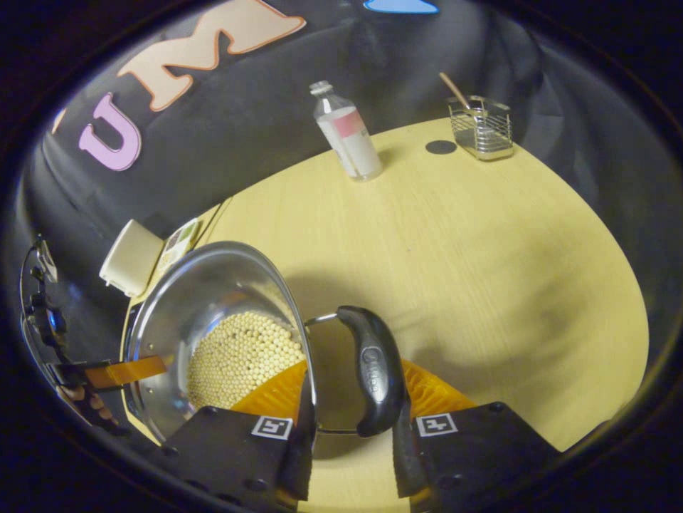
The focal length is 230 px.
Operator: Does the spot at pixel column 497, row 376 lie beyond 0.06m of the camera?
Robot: yes
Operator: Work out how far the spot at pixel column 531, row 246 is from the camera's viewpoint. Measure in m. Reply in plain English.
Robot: Roughly 0.180m.
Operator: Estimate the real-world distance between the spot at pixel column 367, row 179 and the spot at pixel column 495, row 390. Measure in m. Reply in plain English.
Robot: Around 0.358m, point to point.
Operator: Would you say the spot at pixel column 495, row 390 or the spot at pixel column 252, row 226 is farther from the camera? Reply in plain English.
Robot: It would be the spot at pixel column 252, row 226.
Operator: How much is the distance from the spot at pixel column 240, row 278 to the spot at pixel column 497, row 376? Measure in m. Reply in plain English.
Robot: Roughly 0.258m in a straight line.
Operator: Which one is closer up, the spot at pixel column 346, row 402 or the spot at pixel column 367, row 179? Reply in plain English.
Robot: Closer: the spot at pixel column 346, row 402
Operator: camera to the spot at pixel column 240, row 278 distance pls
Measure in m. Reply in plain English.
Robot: It's 0.206m away.
